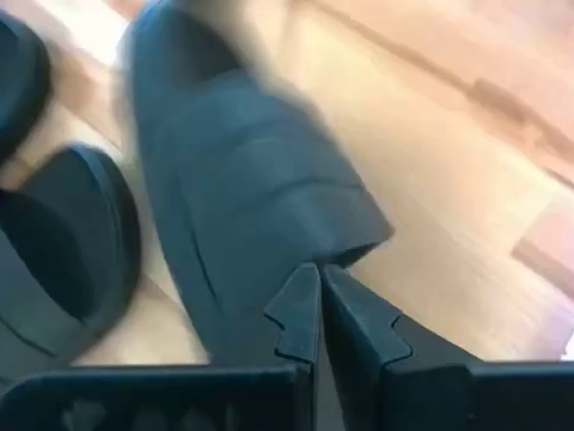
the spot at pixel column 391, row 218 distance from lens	204mm
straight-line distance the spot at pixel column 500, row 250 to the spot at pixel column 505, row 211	20mm
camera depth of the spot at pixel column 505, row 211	192mm
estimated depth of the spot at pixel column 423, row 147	204mm
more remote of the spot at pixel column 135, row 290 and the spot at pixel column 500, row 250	The spot at pixel column 135, row 290
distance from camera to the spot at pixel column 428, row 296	196mm
